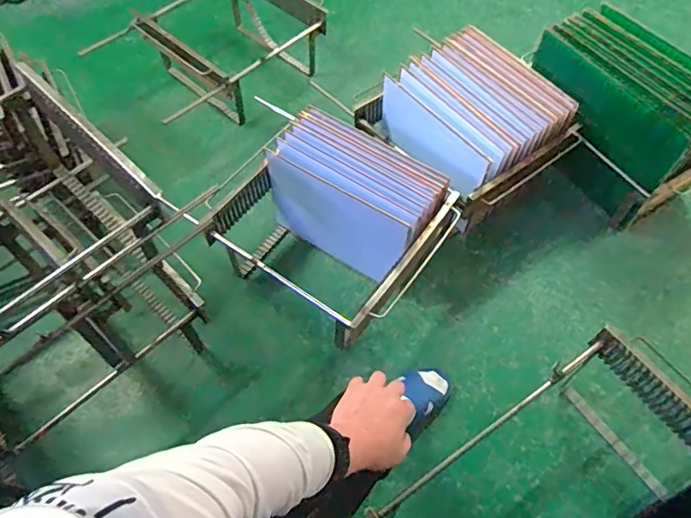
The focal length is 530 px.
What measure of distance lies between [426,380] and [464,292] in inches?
12.55

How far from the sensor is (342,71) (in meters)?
1.924

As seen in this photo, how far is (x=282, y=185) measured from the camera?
1.374 meters

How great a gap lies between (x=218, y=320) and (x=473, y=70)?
3.138ft

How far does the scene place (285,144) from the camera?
133.6 centimetres

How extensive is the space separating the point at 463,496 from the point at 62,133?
123.7cm

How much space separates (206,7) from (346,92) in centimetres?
61.8

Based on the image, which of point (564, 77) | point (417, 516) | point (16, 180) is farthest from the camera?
point (564, 77)

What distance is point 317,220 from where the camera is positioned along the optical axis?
4.608 feet

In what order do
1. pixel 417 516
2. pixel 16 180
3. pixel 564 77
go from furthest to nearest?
pixel 564 77 > pixel 16 180 > pixel 417 516

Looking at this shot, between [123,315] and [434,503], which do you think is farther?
[123,315]

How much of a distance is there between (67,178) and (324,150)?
612 mm

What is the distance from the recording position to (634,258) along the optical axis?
1.528 metres

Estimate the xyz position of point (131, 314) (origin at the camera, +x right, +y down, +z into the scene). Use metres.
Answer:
(-0.543, 0.140, 1.336)

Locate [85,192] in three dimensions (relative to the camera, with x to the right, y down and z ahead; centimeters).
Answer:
(-62.3, -15.8, 126.0)

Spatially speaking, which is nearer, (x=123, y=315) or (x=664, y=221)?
(x=123, y=315)

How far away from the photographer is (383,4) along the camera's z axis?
219.4 cm

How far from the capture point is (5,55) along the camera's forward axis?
57.73 inches

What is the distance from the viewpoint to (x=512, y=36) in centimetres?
212.3

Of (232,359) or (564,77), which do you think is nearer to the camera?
(232,359)

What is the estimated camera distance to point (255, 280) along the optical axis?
141.1 cm

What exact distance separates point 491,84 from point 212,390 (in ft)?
3.508

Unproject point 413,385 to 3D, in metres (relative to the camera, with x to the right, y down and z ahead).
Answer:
(0.153, 0.283, 1.182)
